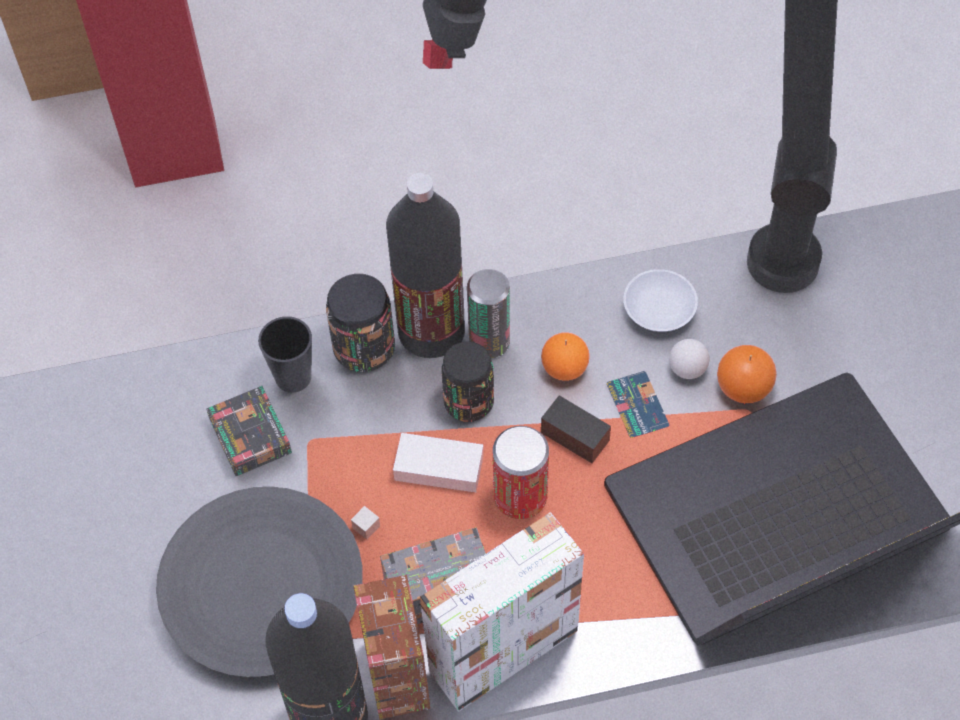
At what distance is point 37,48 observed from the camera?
3403 mm

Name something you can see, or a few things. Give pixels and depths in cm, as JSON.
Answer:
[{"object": "cube", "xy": [434, 55], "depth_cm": 202.1}, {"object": "cup", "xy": [288, 352], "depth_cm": 216.2}]

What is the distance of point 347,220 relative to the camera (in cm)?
335.5

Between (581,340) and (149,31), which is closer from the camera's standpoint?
(581,340)

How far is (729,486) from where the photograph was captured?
2062 millimetres

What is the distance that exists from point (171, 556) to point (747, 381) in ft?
2.394

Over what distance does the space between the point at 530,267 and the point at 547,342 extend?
1.163 m

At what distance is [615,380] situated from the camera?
7.074ft

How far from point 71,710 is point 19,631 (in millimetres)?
122

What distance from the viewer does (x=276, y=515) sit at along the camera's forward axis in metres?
2.054

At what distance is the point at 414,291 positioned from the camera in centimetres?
205.3

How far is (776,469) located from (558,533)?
1.268 feet

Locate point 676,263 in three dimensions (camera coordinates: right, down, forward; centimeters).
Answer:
(26.1, -12.8, 225.2)

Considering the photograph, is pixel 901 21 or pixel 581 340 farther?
pixel 901 21

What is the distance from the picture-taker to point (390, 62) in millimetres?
3568

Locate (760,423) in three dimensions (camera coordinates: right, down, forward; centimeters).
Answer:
(34.9, 7.9, 210.7)

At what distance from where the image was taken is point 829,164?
80.96 inches

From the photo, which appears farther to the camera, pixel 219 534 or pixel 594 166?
pixel 594 166
